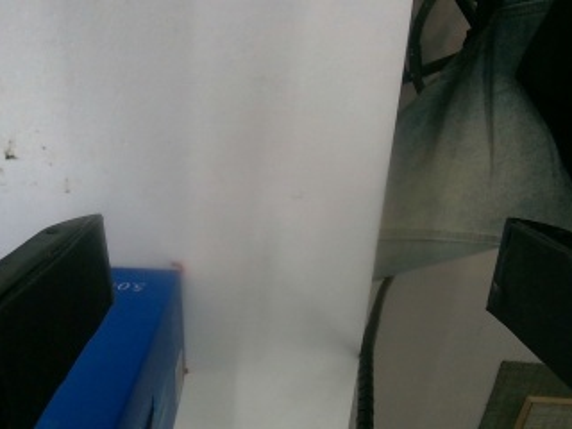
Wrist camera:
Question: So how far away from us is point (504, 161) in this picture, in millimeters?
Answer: That's 384 mm.

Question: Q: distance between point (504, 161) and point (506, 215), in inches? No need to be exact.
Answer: approx 2 in

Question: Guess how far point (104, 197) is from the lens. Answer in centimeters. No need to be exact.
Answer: 26 cm from the camera.

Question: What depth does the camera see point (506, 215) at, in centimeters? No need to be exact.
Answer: I'd say 39 cm.

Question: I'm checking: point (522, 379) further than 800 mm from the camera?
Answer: yes

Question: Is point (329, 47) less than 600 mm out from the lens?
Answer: yes

